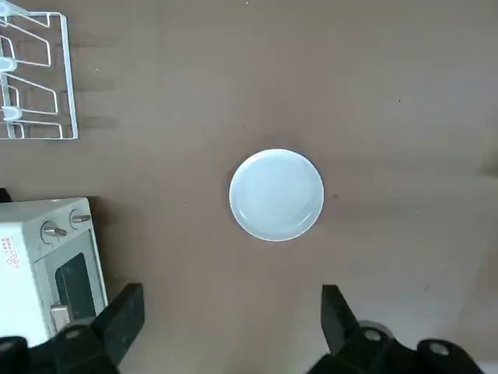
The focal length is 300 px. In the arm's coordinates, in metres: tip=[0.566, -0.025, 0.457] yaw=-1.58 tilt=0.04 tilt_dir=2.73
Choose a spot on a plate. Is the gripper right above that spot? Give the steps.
Plate: at (275, 186)
Spot straight below the gripper: (253, 180)
Error right in the picture ≈ 0.044 m
Error up in the picture ≈ -0.013 m
Picture right, in the arm's axes = (cos(yaw), sin(yaw)) = (cos(-1.58), sin(-1.58)) = (-0.009, -1.000)
Picture up, in the arm's axes = (-sin(yaw), cos(yaw)) = (1.000, -0.009)
Move = error right * picture right + error up * picture up = 0.044 * (-0.009, -1.000) + (-0.013) * (1.000, -0.009) = (-0.013, -0.044) m
Target = tip + move = (0.566, -0.025) + (-0.013, -0.044) = (0.553, -0.069) m
Length of the move = sqrt((-0.013)^2 + (-0.044)^2) = 0.046 m
Lined up (within 0.02 m)? 0.046 >= 0.02, so no
